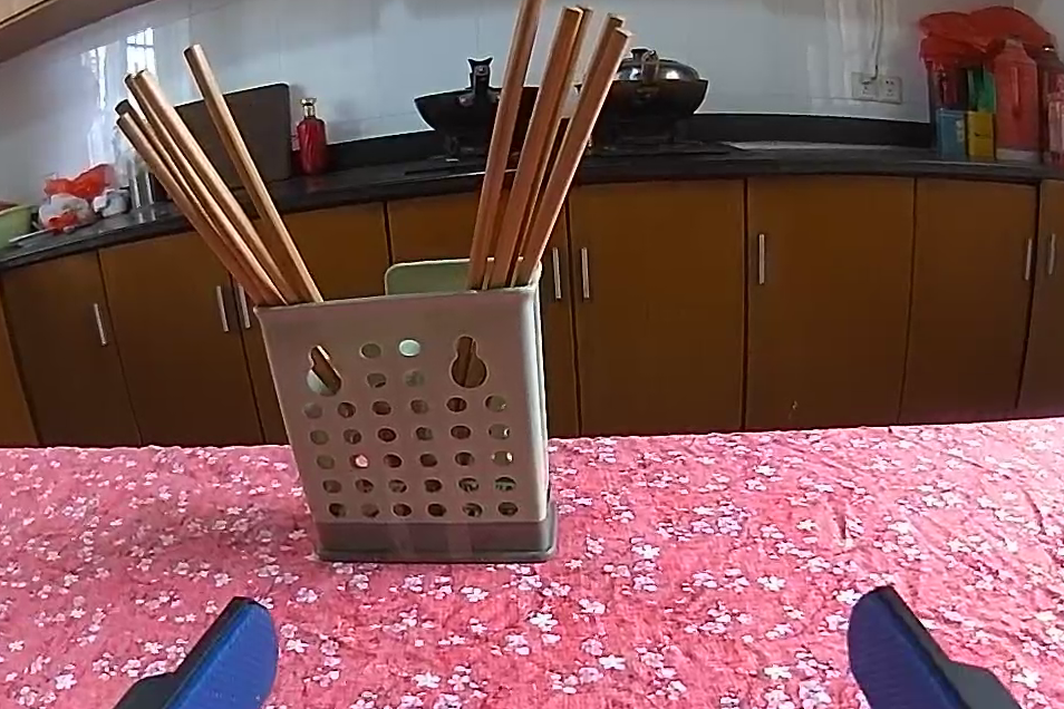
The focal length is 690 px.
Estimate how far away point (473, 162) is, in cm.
149.1
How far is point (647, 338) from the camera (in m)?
1.480
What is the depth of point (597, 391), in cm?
152.7
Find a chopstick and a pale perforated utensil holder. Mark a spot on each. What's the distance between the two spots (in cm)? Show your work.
Chopstick: pixel (487, 213), depth ≈ 26.4 cm
Pale perforated utensil holder: pixel (419, 445), depth ≈ 32.2 cm
Gap in the image plane ≈ 10.2 cm
Depth gap = 32.2 - 26.4 = 5.8 cm
Distance = √(gap in the image plane² + depth gap²) = √(10.2² + 5.8²) = 11.7 cm
